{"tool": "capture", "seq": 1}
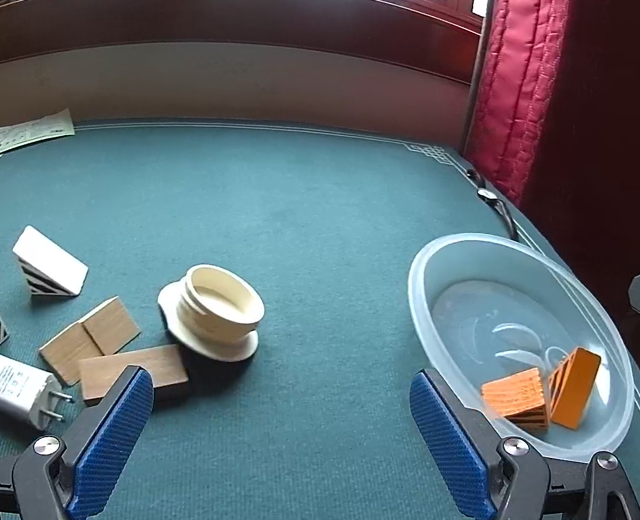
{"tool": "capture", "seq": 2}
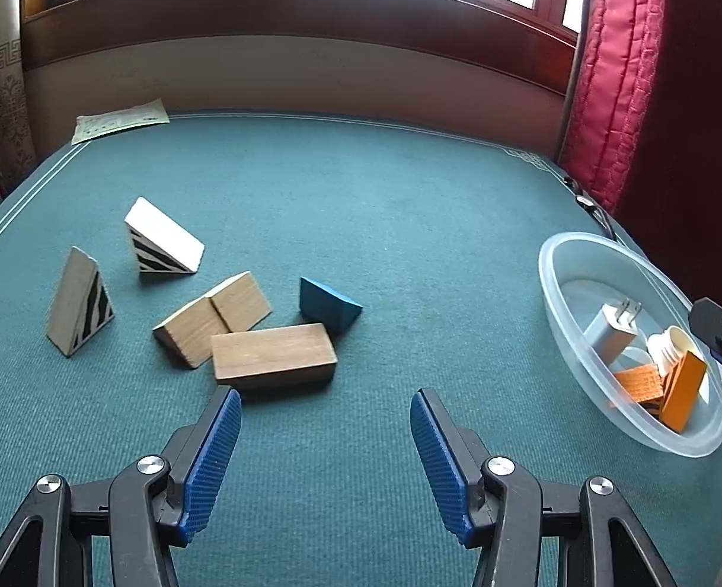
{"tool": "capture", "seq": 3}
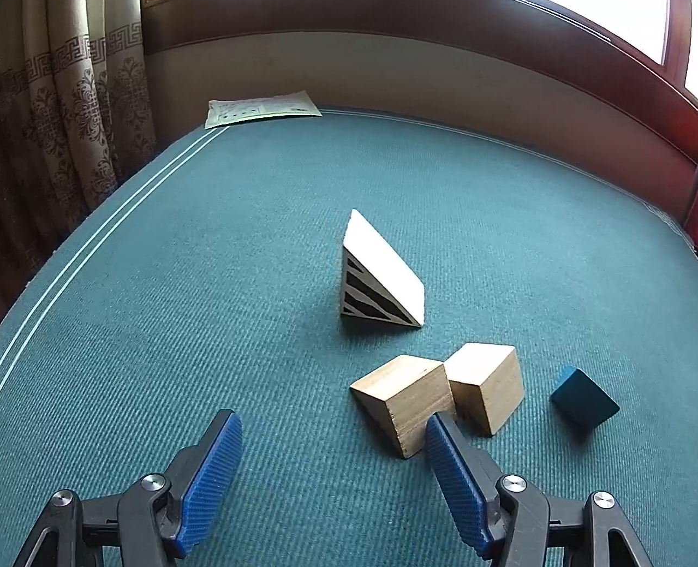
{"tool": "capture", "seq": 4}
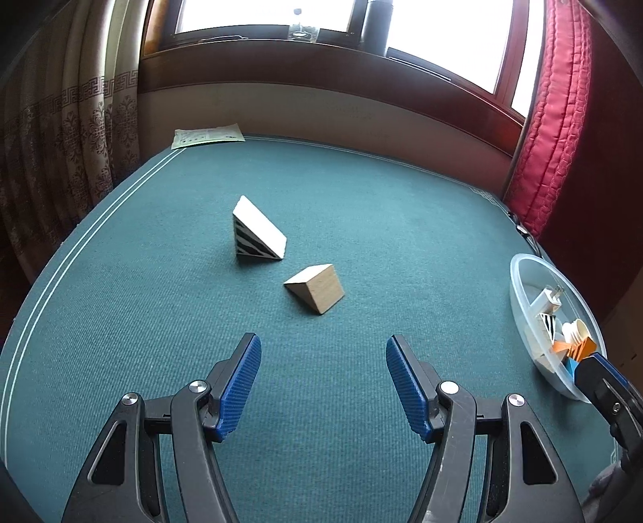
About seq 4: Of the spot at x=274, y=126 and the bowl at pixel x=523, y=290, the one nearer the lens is the bowl at pixel x=523, y=290.
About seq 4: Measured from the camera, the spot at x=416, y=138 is 503 millimeters away.
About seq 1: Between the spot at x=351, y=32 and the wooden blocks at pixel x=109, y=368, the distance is 591 millimeters.
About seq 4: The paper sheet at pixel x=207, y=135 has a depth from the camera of 401 millimeters.
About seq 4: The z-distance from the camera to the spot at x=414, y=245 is 264 millimeters.
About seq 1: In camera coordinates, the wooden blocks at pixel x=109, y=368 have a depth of 167 millimeters.
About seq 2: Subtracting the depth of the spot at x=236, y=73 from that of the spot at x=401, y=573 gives -364 millimeters.
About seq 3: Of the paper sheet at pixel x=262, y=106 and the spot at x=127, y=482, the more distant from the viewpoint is the paper sheet at pixel x=262, y=106.
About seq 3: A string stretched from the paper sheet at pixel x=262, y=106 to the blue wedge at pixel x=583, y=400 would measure 458 millimeters.
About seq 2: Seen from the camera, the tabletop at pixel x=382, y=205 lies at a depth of 321 millimeters.
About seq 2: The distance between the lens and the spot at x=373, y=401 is 178 millimeters.
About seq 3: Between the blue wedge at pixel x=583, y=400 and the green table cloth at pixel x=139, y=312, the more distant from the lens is the green table cloth.
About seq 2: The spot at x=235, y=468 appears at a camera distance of 139 millimeters.
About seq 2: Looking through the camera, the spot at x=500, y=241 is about 316 millimeters away.
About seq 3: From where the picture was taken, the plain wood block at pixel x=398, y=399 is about 111 millimeters away.
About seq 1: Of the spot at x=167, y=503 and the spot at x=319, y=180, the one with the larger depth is the spot at x=319, y=180.
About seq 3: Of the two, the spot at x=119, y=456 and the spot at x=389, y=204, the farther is the spot at x=389, y=204.
